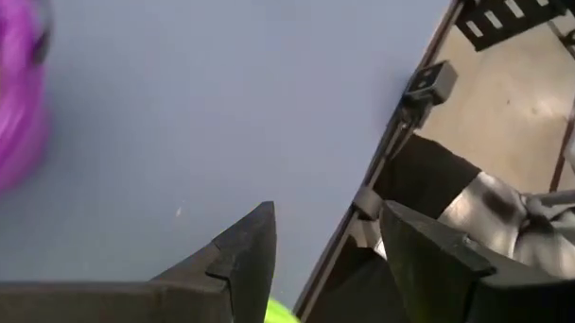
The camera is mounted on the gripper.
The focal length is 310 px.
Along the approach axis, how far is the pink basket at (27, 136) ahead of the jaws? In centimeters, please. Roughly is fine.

About 7 cm, forward only.

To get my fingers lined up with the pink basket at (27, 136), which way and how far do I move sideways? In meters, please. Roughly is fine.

It's 0.16 m left.

